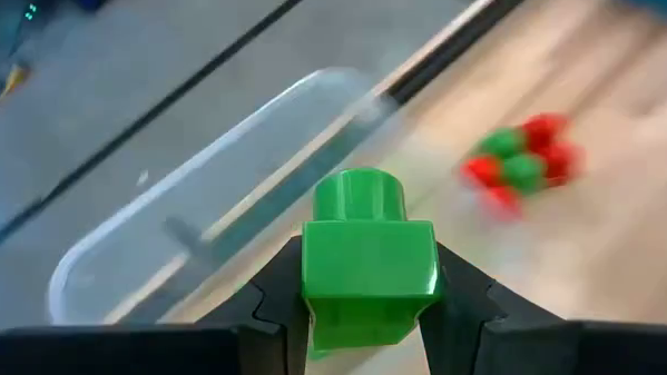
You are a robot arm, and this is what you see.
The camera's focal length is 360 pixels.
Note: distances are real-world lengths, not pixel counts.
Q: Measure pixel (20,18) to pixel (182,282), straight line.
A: 111.2 inches
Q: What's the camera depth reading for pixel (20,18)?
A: 87.1 inches
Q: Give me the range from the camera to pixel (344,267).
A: 3.2 inches
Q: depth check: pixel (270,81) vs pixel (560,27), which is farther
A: pixel (270,81)
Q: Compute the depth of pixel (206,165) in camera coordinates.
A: 9.9 inches
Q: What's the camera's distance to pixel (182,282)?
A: 14.1 inches
